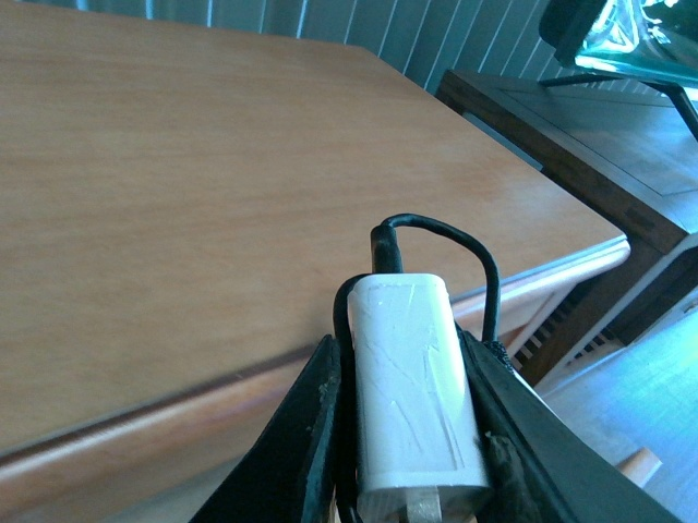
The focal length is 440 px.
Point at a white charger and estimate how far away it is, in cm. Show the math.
Position in the image: (413, 393)
Edge pixels: (357, 401), (470, 395)
Span in the image = √((470 - 357)² + (401 - 395)²) = 113 px
Real span ≈ 2.0 cm
Depth = focal length · real span / span in the image = 440 · 2.0 / 113 = 7.8 cm
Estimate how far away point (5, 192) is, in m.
0.197
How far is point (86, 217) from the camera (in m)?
0.200
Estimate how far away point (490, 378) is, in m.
0.079
